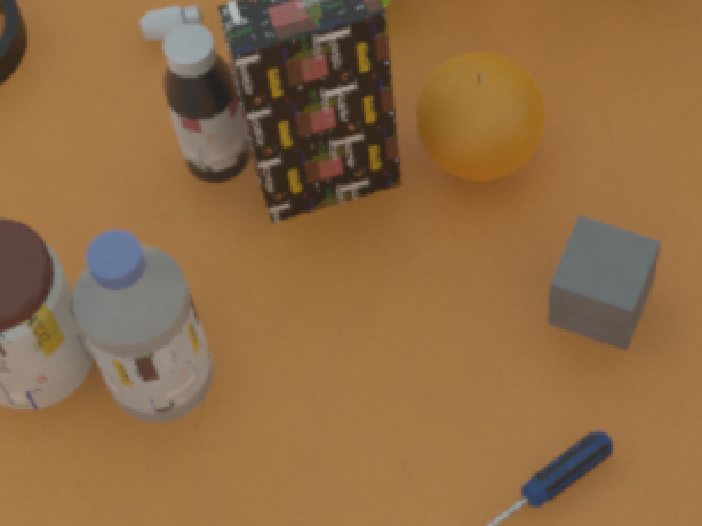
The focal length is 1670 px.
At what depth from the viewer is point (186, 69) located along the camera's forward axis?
0.987 metres

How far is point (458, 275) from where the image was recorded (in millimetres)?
1036

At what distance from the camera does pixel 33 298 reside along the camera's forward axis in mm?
921

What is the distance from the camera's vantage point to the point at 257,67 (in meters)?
0.924

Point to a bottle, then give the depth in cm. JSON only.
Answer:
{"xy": [204, 106], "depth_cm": 101.0}

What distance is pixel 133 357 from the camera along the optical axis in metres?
0.926

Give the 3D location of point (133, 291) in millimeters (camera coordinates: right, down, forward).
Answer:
(-117, 15, 900)

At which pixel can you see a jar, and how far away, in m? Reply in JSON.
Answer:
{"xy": [10, 314], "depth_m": 0.917}

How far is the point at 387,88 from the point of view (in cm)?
97.6

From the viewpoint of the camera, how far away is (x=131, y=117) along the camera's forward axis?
111.5cm

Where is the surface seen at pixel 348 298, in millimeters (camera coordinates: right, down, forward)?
(-1, 22, 1034)

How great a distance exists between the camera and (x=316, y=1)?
923 millimetres
